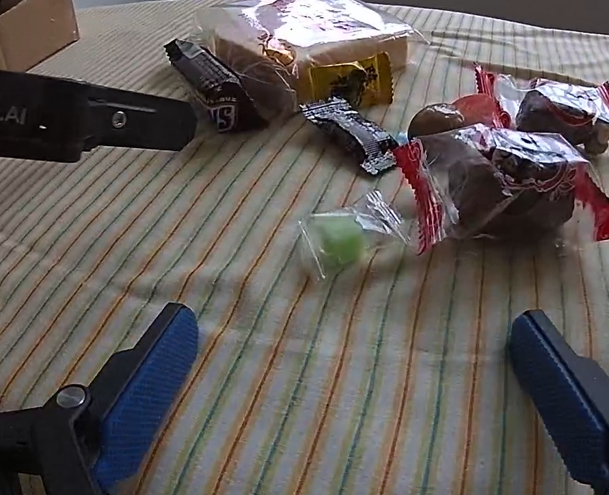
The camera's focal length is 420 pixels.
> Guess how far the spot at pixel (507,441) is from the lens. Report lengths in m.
0.091 m.
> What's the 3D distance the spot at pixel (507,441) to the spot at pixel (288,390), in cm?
5.9 cm.
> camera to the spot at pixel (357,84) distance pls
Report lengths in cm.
19.8 cm.
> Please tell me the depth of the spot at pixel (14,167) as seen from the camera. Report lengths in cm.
19.0 cm.
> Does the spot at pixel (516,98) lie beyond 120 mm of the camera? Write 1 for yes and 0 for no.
1
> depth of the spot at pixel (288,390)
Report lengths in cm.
10.9 cm.
